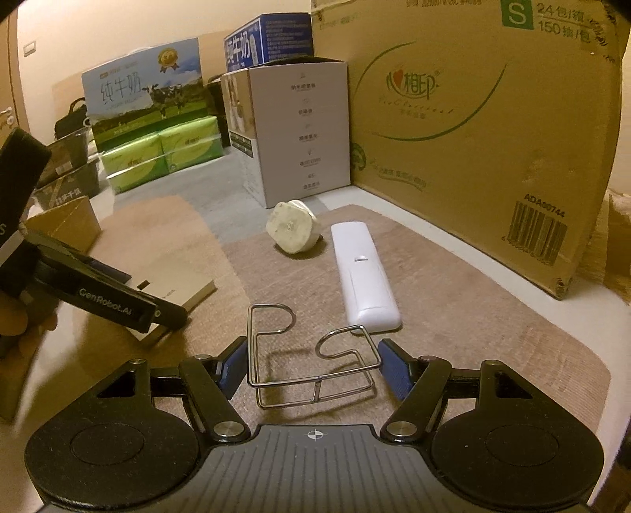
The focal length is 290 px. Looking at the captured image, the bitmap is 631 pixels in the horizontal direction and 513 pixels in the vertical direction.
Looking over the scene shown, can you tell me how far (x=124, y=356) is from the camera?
19.5 cm

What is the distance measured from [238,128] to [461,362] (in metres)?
0.369

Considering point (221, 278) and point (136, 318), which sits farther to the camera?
point (221, 278)

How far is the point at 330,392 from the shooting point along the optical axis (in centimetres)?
17.2

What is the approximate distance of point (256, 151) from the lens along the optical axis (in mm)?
323

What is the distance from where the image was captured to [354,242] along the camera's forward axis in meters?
0.273

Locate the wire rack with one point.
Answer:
[317, 379]

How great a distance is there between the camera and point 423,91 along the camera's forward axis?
0.787 feet

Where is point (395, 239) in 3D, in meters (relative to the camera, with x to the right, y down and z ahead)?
(0.083, -0.034, 0.296)

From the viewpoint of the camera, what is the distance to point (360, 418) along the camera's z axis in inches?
6.14

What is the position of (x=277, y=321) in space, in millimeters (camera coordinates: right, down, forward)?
(-28, 37, 221)

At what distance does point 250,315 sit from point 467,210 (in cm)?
22.7

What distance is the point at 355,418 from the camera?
0.156m

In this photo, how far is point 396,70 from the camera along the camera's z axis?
0.829 ft

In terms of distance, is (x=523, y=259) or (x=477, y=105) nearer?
(x=477, y=105)

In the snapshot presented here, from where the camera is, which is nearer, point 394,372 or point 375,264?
point 394,372

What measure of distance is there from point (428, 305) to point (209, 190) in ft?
1.241

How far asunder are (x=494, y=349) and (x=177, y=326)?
238 millimetres
